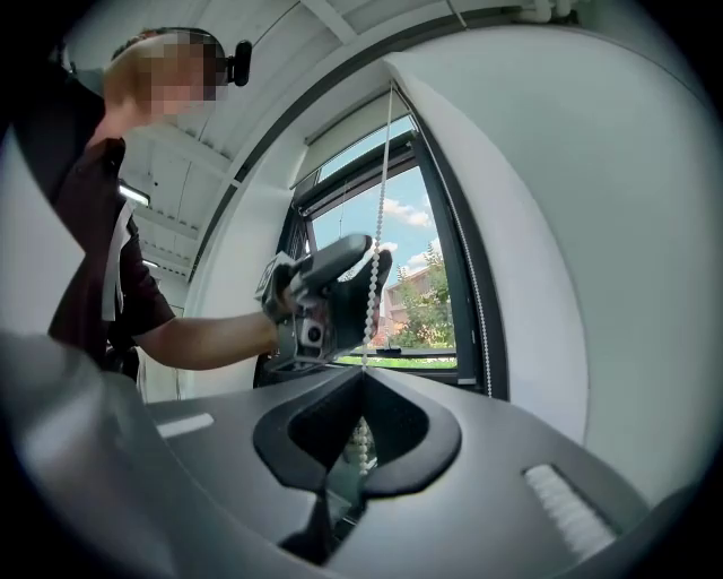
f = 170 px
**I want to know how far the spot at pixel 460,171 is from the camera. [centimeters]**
33.1

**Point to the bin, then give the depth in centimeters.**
not in the image

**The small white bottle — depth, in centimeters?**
not in frame

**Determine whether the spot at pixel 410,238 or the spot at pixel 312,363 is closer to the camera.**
spot at pixel 312,363

